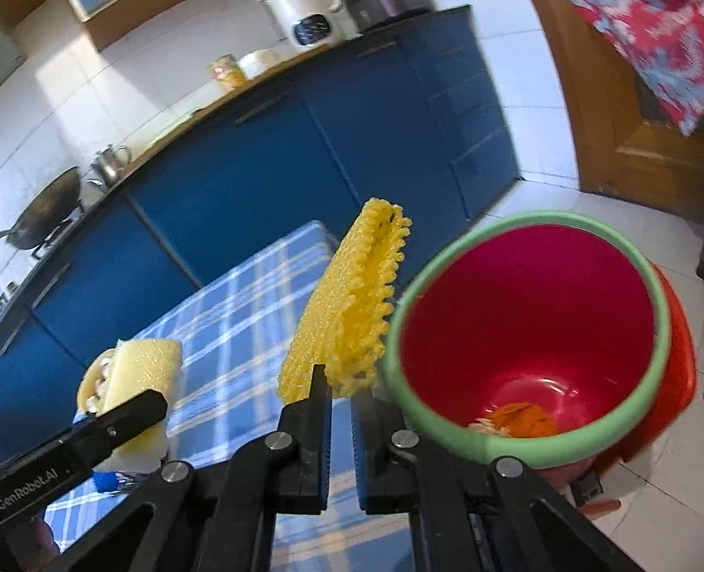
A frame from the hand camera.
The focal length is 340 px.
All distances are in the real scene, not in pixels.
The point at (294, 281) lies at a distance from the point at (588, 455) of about 34.2 centimeters.
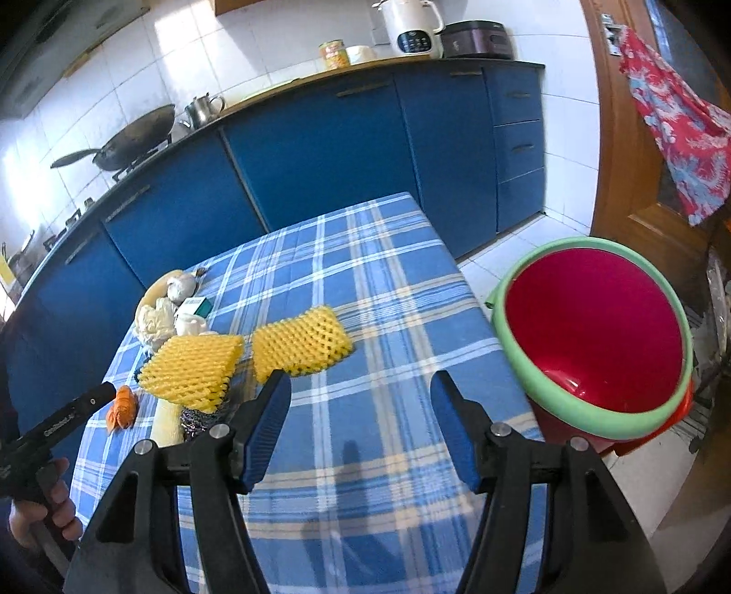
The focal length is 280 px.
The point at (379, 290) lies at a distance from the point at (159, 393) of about 21.9 centimeters.
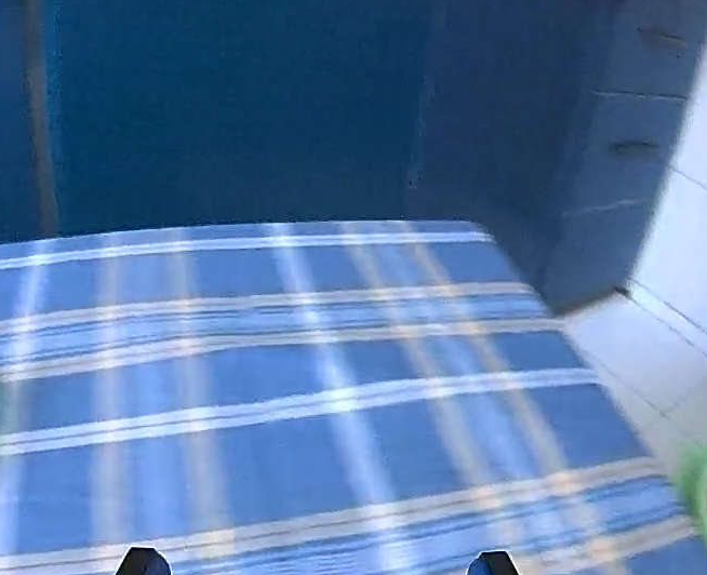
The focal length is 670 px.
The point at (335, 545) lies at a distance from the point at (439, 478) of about 5.8 centimeters.
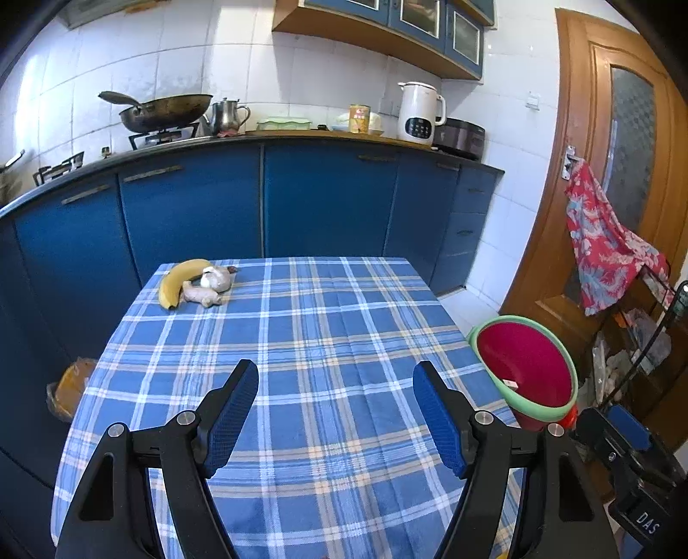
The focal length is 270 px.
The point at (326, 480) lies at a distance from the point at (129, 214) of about 68.7 centimeters.
